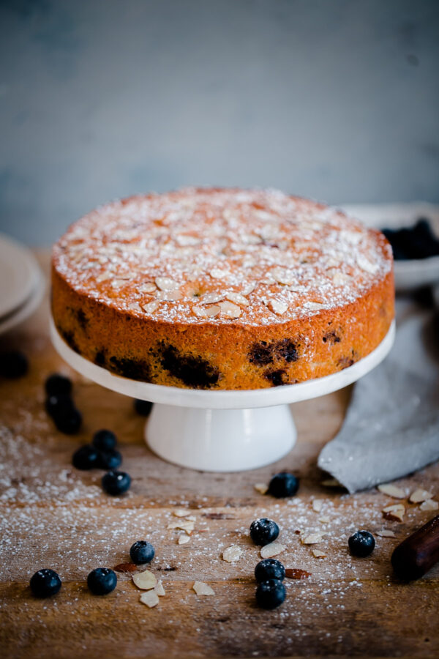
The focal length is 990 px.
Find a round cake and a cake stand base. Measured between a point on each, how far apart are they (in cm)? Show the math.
Round cake: pixel (222, 288), depth ~ 63.5 cm
Cake stand base: pixel (221, 436), depth ~ 70.0 cm
Difference across the image ~ 10.2 cm
Depth difference = 70.0 - 63.5 = 6.5 cm
Total distance = sqrt(difference across the image**2 + depth difference**2) = sqrt(10.2**2 + 6.5**2) = 12.1 cm
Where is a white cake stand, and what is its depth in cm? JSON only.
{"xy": [220, 412], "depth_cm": 69.4}
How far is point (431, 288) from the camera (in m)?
0.85
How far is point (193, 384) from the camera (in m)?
0.62
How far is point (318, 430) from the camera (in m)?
0.76
